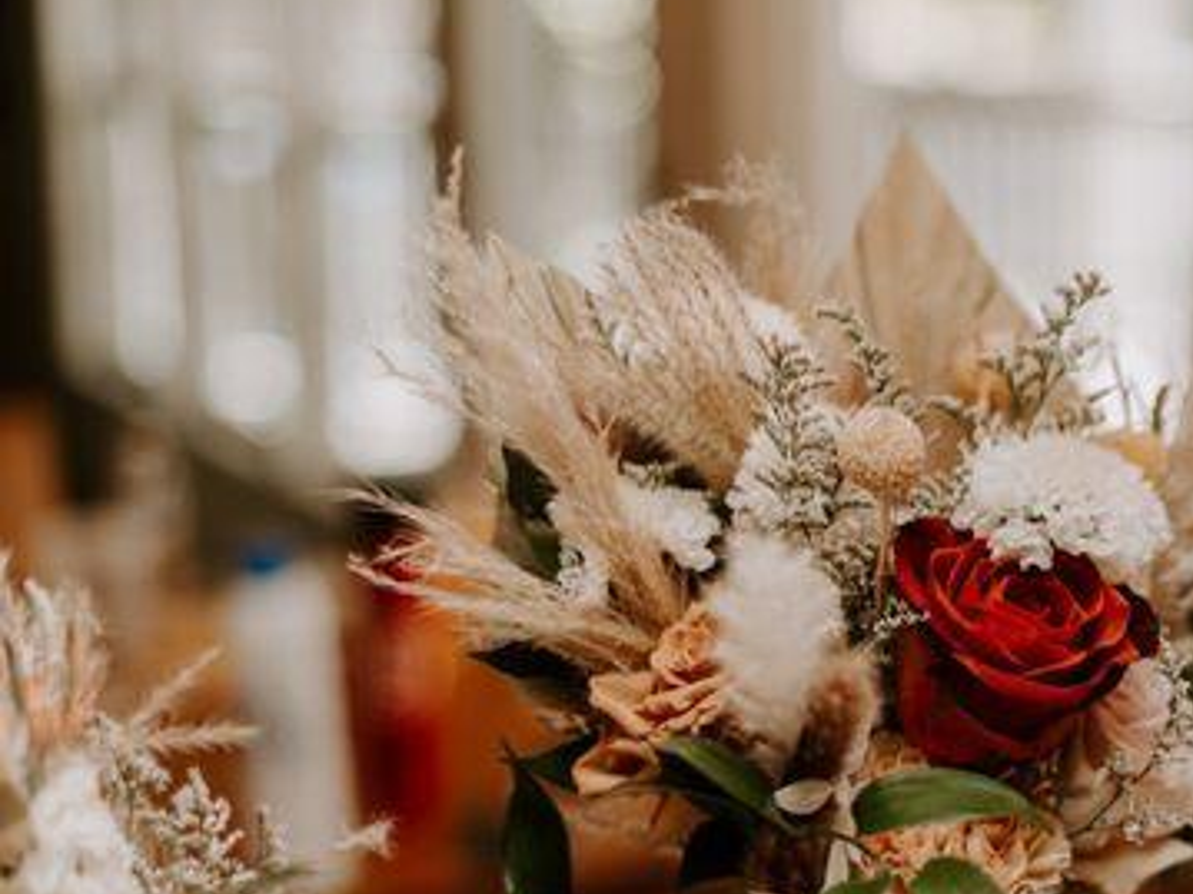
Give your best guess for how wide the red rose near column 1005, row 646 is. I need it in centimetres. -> around 7.1 cm
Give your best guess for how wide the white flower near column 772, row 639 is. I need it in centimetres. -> around 3.4 cm
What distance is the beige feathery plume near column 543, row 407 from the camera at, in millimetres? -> around 979 mm
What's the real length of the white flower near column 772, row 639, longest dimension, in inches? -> around 2.4 in
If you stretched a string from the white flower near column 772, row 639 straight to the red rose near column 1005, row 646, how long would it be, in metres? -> around 0.069 m
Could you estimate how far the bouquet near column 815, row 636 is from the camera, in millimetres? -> around 938 mm
